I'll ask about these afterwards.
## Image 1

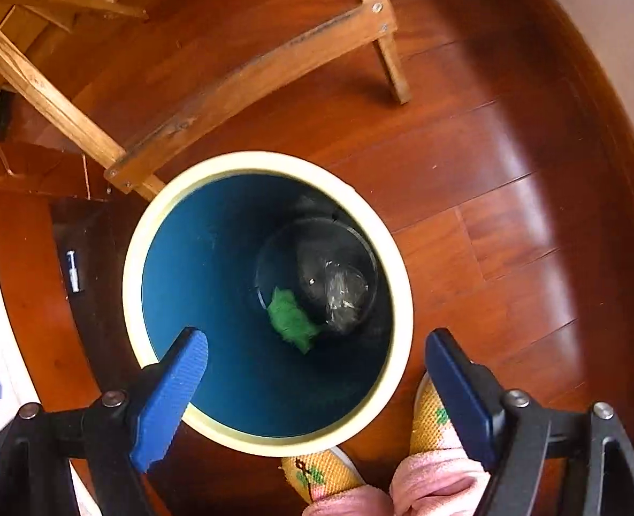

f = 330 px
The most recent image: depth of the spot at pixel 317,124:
0.474 metres
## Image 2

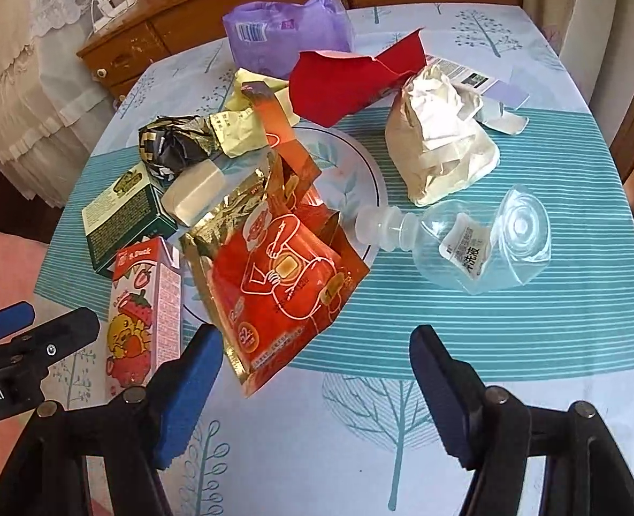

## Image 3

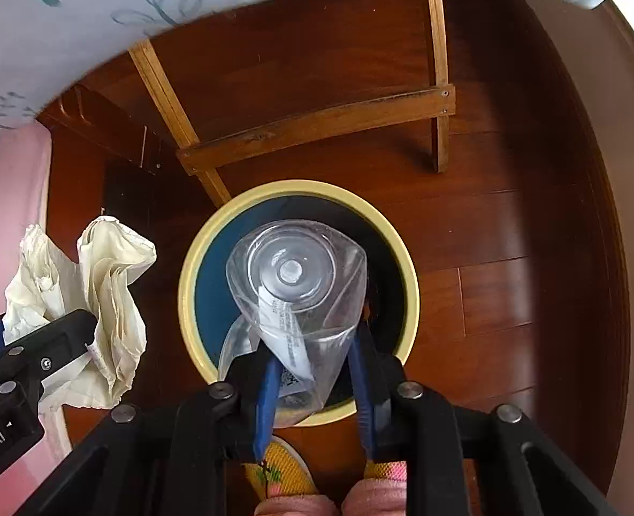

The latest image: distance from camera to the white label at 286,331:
0.109 metres
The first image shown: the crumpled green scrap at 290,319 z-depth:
0.447 metres
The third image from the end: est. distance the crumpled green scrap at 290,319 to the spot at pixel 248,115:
0.325 metres
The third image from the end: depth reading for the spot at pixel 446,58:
0.425 metres
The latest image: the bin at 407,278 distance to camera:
0.296 metres
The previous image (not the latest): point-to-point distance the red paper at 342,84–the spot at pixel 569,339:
0.228 metres
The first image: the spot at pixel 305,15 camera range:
0.458 metres
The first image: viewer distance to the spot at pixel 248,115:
0.493 metres
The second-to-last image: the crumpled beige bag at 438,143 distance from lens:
0.172 metres
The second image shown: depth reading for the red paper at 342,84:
0.203 metres
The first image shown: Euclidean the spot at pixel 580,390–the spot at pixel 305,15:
0.810 metres
